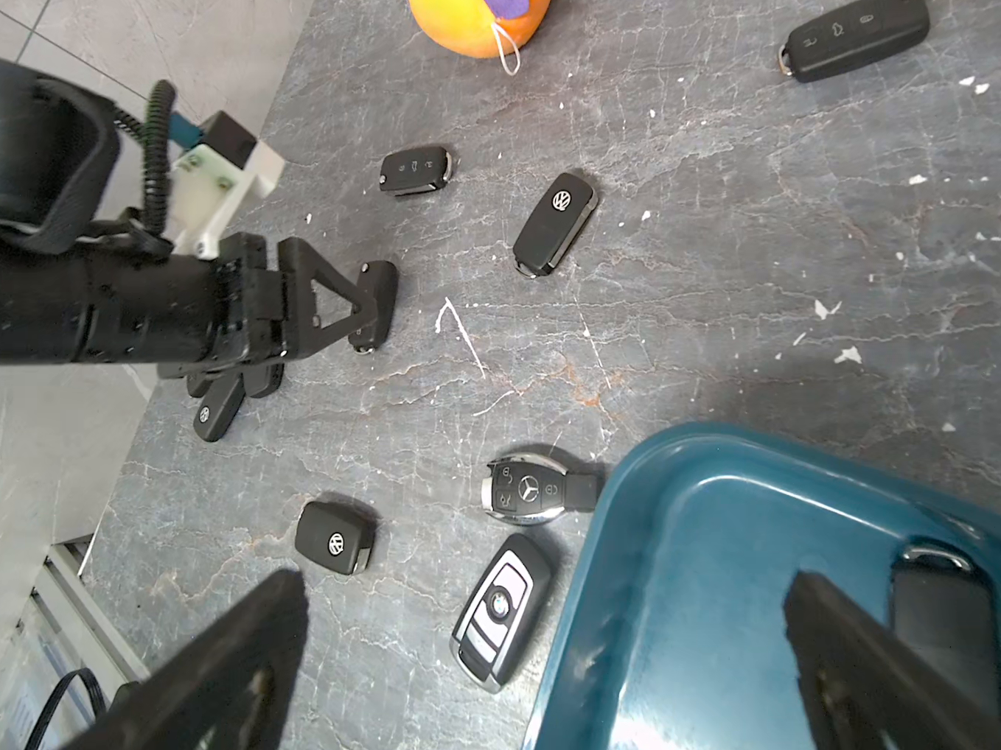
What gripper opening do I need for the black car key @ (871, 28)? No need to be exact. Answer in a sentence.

For the black car key @ (871, 28), the width is 3 cm.

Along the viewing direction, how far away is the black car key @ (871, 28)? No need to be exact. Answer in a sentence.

The black car key @ (871, 28) has a depth from the camera of 26 cm.

